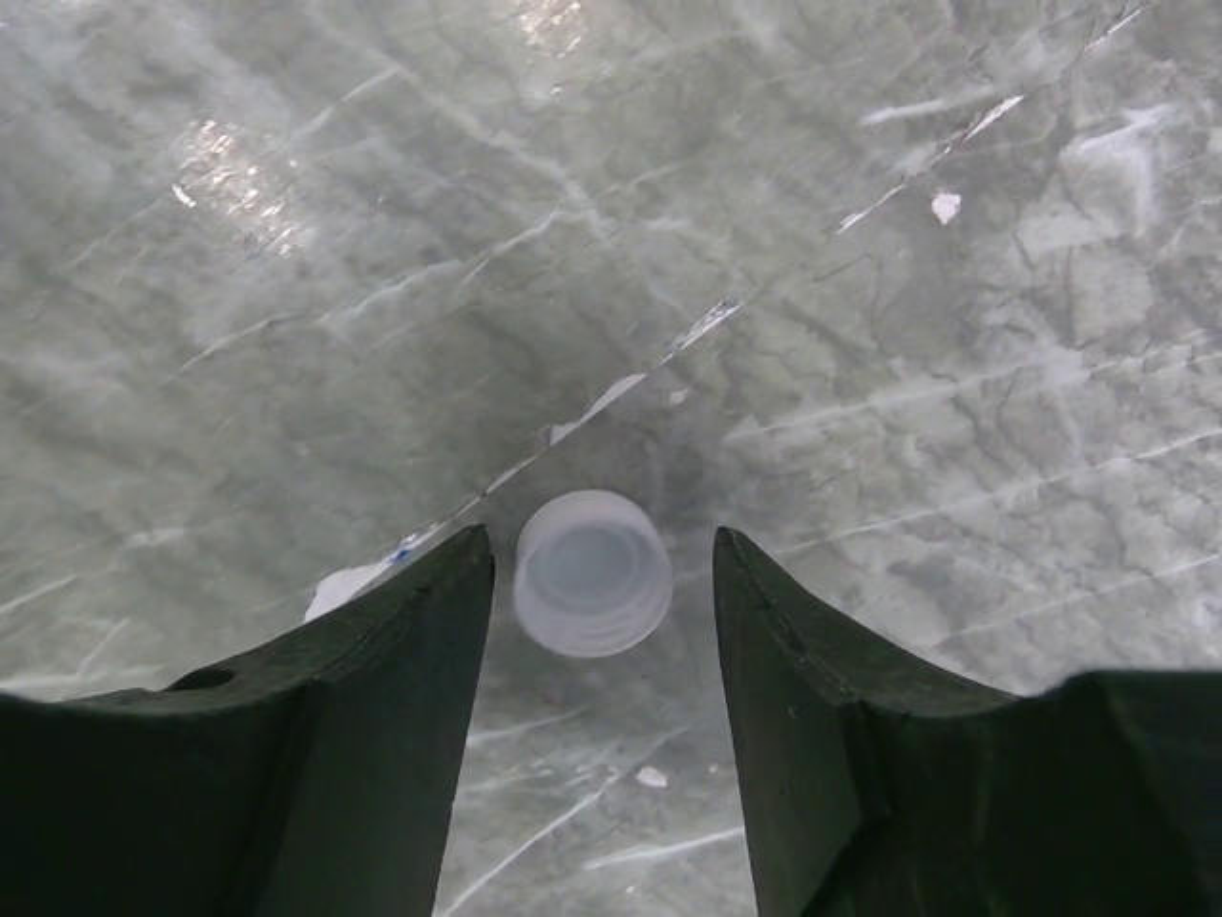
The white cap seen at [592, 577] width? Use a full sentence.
The white cap seen at [592, 577] is approximately 3cm in width.
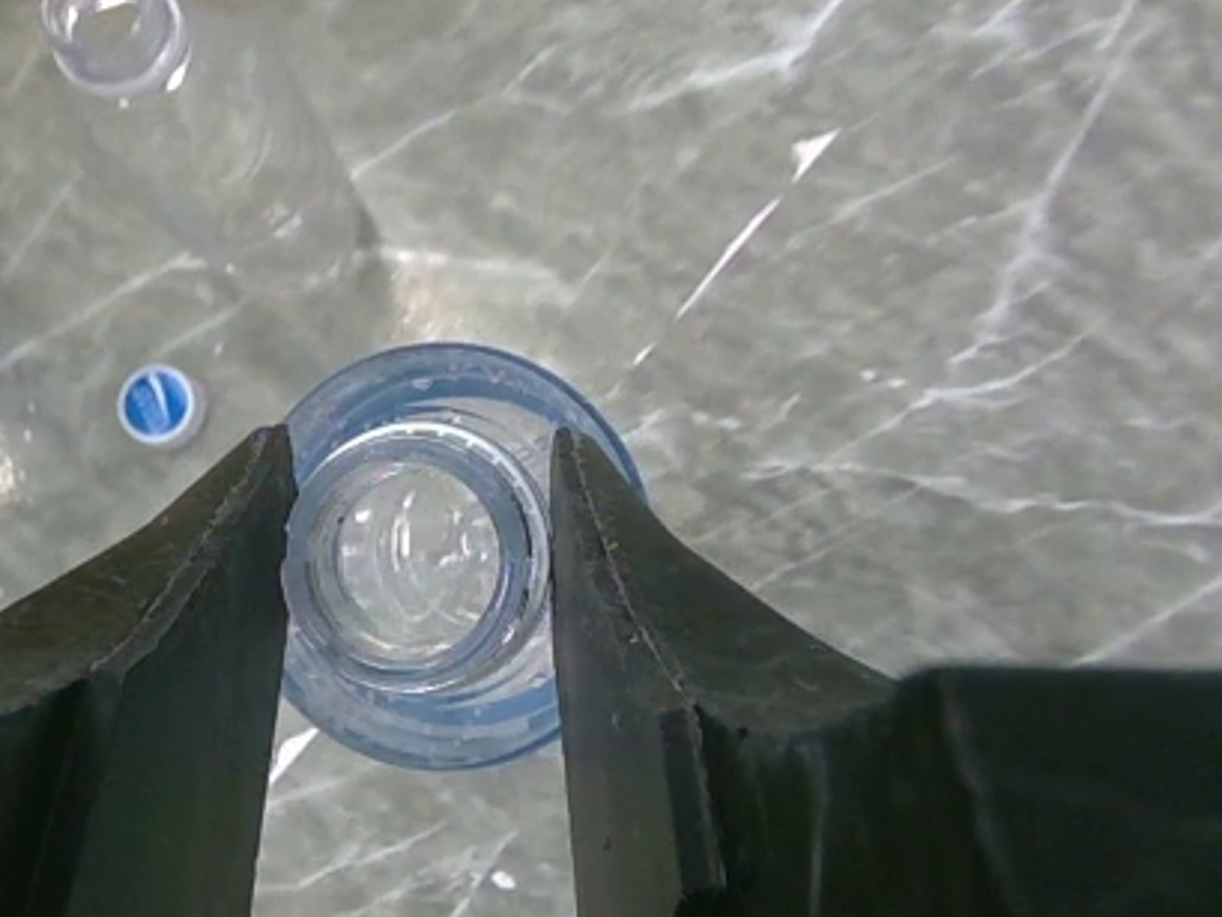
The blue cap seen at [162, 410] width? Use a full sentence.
The blue cap seen at [162, 410] is approximately 3cm in width.
